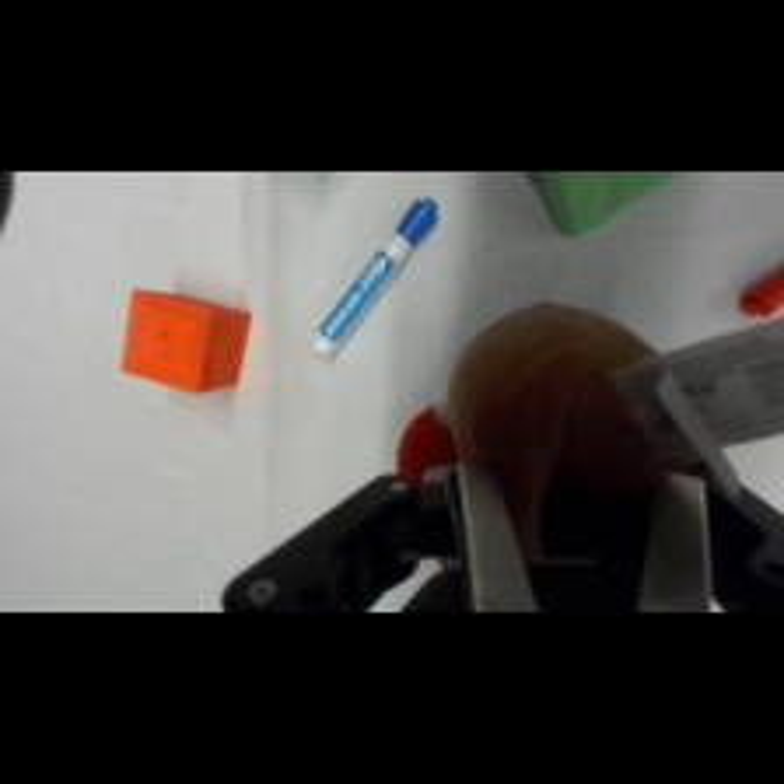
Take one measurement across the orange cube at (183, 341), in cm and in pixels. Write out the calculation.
True span ≈ 5.6 cm
Edge pixels: (175, 386), (192, 300)
Span in pixels = √((192 − 175)² + (386 − 300)²) = 88 px
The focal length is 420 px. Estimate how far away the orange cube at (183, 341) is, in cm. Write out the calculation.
Distance = focal length × true span ÷ span in pixels = 420 × 5.6 ÷ 88 = 26.7 cm
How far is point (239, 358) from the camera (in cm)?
31.3
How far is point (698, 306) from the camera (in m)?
0.270
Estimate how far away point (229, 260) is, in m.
0.309
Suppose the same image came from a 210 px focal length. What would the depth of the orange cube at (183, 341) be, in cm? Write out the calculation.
Distance = focal length × true span ÷ span in pixels = 210 × 5.6 ÷ 88 = 13.4 cm
